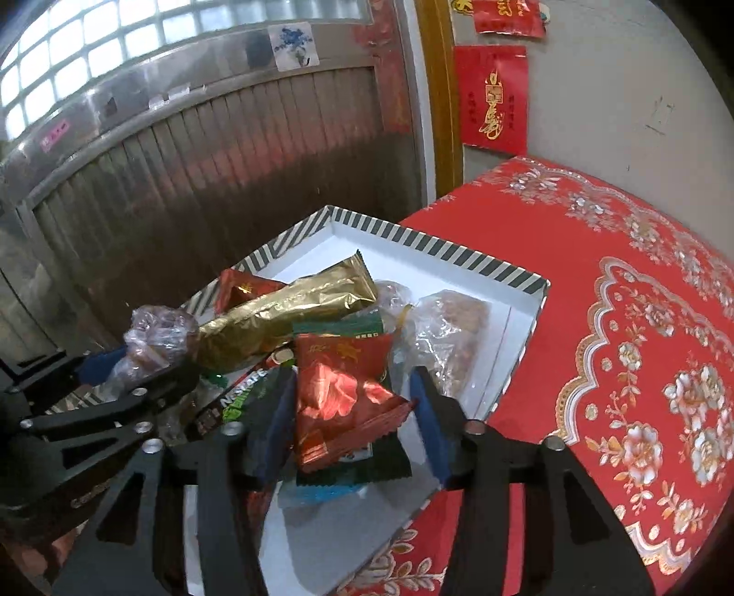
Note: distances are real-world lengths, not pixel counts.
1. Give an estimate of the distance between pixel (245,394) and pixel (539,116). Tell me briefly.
The distance from pixel (245,394) to pixel (539,116) is 673 millimetres.
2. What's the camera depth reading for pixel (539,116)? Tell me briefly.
Pixel (539,116) lies at roughly 392 millimetres from the camera.
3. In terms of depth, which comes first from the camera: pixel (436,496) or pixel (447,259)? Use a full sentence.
Out of pixel (436,496) and pixel (447,259), closest to the camera is pixel (436,496).
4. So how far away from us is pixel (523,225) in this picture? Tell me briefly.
Looking through the camera, pixel (523,225) is about 276 millimetres away.
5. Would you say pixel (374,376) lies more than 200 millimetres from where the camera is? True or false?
false
